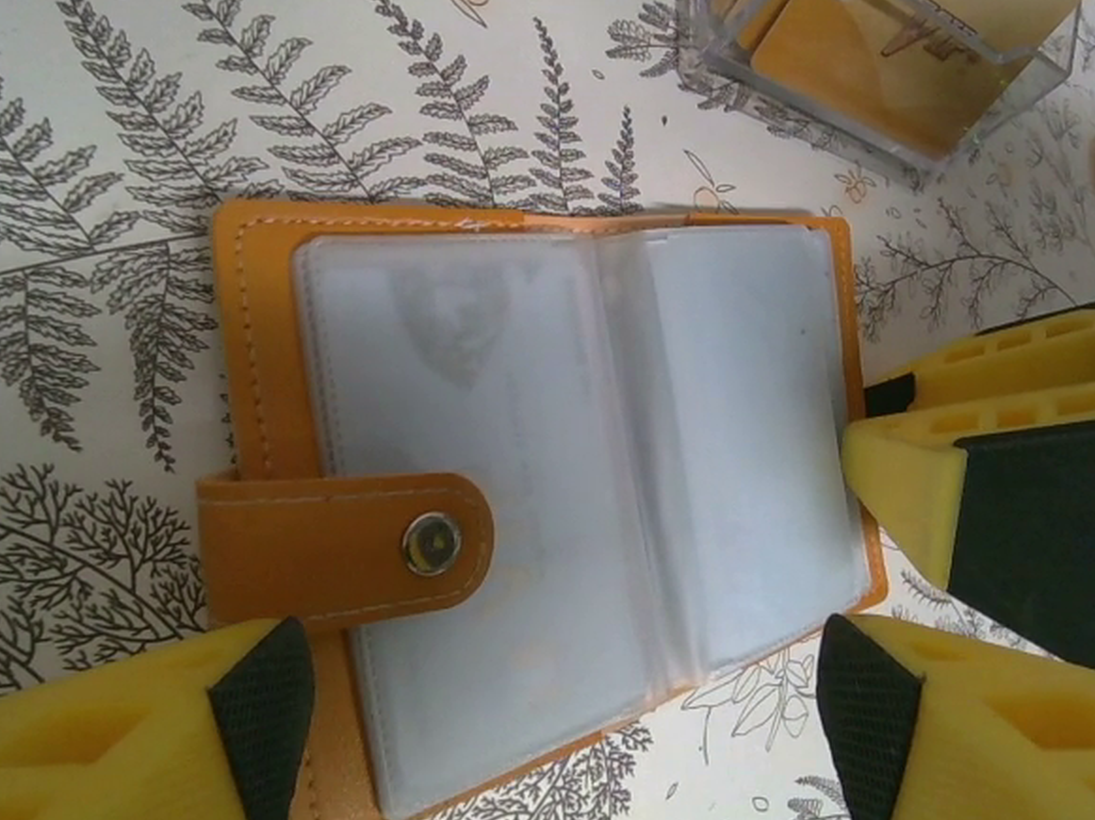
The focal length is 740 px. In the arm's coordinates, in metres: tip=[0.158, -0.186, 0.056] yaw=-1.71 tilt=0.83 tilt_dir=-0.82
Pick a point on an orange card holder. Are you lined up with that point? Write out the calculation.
Orange card holder: at (545, 496)
Going straight down, the gripper lands at: (445, 618)
Offset right in the picture ≈ 0.019 m
Offset up in the picture ≈ 0.020 m
Picture right, in the arm's axes = (cos(yaw), sin(yaw)) = (cos(-1.71), sin(-1.71)) = (-0.139, -0.990)
Picture up, in the arm's axes = (-sin(yaw), cos(yaw)) = (0.990, -0.139)
Move = offset right × picture right + offset up × picture up = 0.019 × (-0.139, -0.990) + 0.020 × (0.990, -0.139) = (0.017, -0.022) m
Goal = tip + move = (0.158, -0.186) + (0.017, -0.022) = (0.175, -0.208) m
Length of the move = √(0.017² + (-0.022)²) = 0.028 m
Lined up (within 0.02 m)? 0.028 ≥ 0.02, so no
